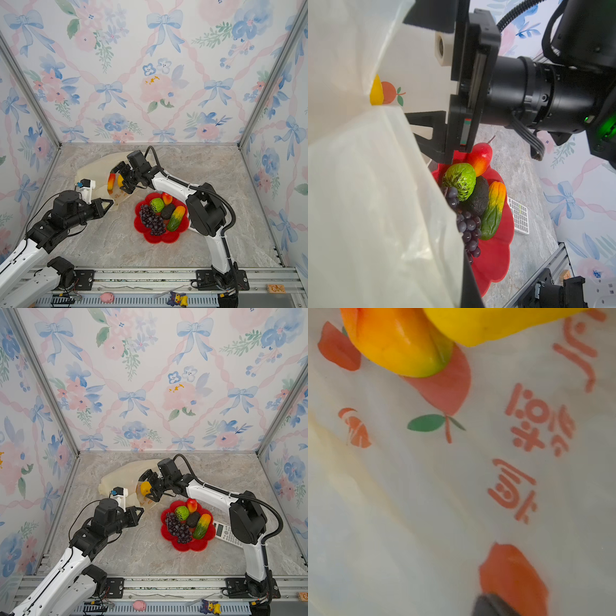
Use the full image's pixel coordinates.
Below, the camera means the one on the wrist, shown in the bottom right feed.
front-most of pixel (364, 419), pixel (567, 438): pixel (567, 438)
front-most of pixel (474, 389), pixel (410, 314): pixel (410, 314)
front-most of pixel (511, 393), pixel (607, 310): pixel (607, 310)
